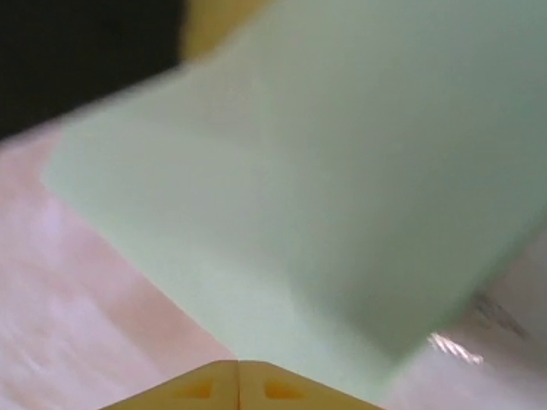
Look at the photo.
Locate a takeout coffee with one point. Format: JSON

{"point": null}

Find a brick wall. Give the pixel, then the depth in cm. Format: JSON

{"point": null, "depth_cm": null}

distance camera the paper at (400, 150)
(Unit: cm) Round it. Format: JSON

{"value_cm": 10}

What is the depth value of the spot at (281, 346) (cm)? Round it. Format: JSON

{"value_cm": 13}

